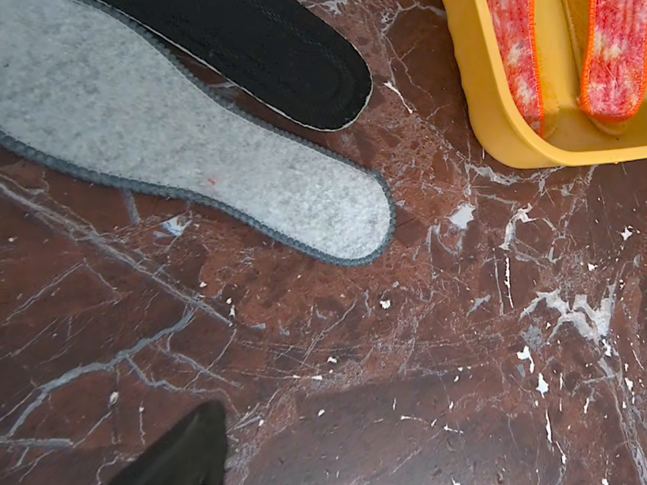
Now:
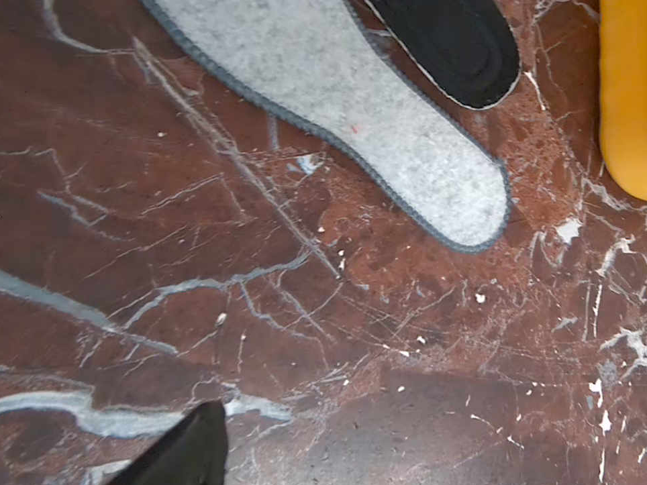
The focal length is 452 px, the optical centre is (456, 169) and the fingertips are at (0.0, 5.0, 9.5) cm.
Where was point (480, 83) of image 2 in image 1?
[336, 105]
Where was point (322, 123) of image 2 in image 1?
[178, 184]
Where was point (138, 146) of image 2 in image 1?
out of view
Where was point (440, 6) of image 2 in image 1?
[279, 45]
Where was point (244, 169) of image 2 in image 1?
[108, 249]
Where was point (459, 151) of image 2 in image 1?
[329, 173]
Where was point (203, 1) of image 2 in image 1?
[27, 102]
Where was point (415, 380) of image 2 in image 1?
[334, 400]
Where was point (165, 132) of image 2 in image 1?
[15, 236]
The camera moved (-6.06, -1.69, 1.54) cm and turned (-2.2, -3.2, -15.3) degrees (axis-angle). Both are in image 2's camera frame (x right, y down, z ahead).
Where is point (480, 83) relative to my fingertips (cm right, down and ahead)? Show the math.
Match in image 1: (336, 105)
Lens distortion: small
Without the rotation = (336, 105) rotated by (2.2, 3.2, 15.3) degrees = (385, 62)
Shift in x = 385 − 480 = -95 px
Pixels from centre = 385 − 456 = -71 px
Depth = (focal length × move right − pixels from centre × move ahead) / shift = (452 × (-6.06) − (-71) × 1.54) / (-95) = (-2739.12 − (-109.34)) / (-95) = -2629.78 / (-95) = 27.7 cm
Right of the camera ≈ 1.4 cm
Down from the camera ≈ -4.9 cm
Offset = (right, down, depth) − fingertips = (1.4, -4.9, 27.7) − (0.0, 5.0, 9.5) = (1.4, -9.9, 18.2) cm
Would closing now pinch that exact spot? no
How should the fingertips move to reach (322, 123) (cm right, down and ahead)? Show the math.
Match in image 1: (178, 184)
Lens distortion: small
Without the rotation = (178, 184) rotated by (2.2, 3.2, 15.3) degrees = (219, 98)
Shift in x = 219 − 322 = -103 px
Pixels from centre = 219 − 456 = -237 px
Depth = (focal length × move right − pixels from centre × move ahead) / shift = (452 × (-6.06) − (-237) × 1.54) / (-103) = (-2739.12 − (-364.98)) / (-103) = -2374.14 / (-103) = 23.0 cm
Right of the camera ≈ -6.9 cm
Down from the camera ≈ -2.2 cm
Offset = (right, down, depth) − fingertips = (-6.9, -2.2, 23.0) − (0.0, 5.0, 9.5) = (-6.9, -7.2, 13.5) cm
Would closing now pinch that exact spot? no
